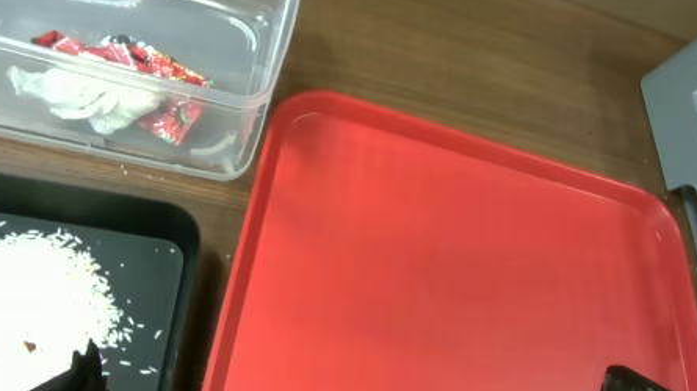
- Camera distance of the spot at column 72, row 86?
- 13 inches
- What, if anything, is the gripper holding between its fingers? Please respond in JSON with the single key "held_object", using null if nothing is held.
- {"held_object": null}
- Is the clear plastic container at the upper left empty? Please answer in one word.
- No
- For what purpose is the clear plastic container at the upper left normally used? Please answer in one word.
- Storage
